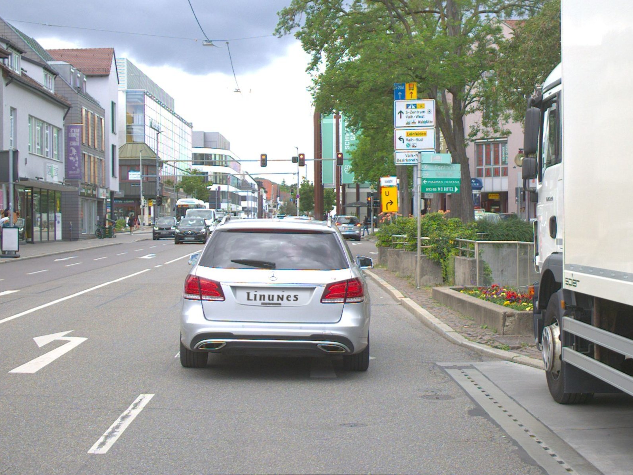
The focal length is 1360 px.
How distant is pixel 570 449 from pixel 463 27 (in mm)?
46166

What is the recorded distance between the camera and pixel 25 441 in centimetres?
884

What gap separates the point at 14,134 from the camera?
62.7 metres

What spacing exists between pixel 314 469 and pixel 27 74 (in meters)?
57.7

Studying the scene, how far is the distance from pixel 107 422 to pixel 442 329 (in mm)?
9410

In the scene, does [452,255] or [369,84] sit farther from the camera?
[369,84]

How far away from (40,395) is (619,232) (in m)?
5.12

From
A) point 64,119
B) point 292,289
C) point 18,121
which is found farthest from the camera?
point 64,119

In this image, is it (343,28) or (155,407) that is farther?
(343,28)

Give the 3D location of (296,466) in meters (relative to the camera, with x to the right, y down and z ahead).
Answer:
(-0.12, 1.36, 8.11)

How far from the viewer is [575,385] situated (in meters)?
10.6

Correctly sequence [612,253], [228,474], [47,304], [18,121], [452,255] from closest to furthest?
[228,474]
[612,253]
[47,304]
[452,255]
[18,121]

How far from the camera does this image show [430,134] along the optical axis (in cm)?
4888

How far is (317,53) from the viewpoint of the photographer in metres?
55.5

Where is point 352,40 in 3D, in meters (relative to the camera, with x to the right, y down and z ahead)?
(1.52, -8.24, 57.16)

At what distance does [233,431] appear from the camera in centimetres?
958

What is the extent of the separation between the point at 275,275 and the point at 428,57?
4318 centimetres

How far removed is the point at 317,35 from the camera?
54.0 metres

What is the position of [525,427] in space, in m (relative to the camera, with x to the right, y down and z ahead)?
(1.54, 1.39, 10.00)

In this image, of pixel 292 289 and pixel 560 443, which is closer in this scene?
pixel 560 443

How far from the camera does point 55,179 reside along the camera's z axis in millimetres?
72530

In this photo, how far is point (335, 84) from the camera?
5197 cm

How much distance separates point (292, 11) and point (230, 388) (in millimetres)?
43998
